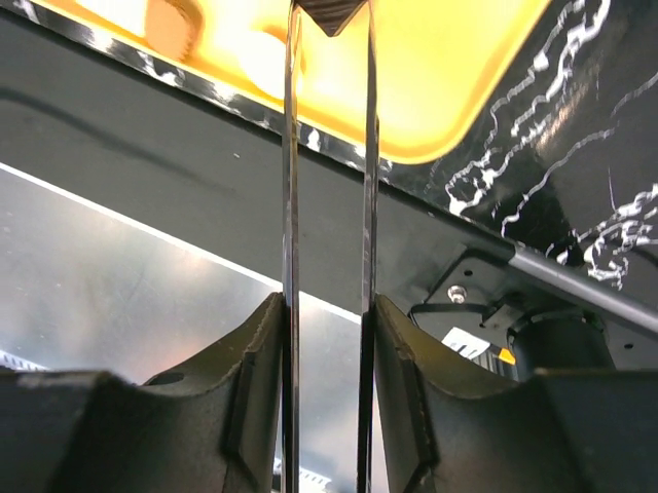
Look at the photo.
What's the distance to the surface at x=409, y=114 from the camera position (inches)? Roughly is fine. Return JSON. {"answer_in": 9}
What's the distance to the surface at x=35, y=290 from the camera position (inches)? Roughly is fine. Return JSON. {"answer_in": 17}
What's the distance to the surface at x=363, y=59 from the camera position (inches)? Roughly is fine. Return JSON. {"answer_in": 9}
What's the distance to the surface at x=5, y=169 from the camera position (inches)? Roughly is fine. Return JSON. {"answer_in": 13}
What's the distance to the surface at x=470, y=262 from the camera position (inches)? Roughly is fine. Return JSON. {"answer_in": 11}
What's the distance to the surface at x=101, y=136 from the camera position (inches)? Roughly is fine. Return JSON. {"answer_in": 11}
